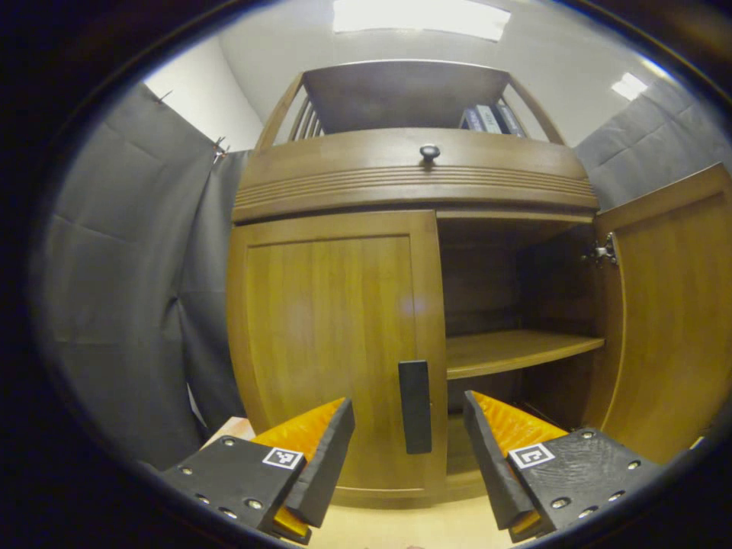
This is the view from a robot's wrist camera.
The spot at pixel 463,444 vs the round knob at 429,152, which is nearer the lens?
The round knob at 429,152.
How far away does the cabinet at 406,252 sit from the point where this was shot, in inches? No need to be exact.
Its depth is about 12 inches.
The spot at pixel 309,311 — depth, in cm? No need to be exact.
Maybe 30 centimeters.
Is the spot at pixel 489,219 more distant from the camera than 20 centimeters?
Yes.
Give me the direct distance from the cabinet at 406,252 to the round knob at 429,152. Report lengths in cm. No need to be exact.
That's roughly 17 centimeters.
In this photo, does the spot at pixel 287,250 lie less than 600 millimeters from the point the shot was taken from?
Yes.
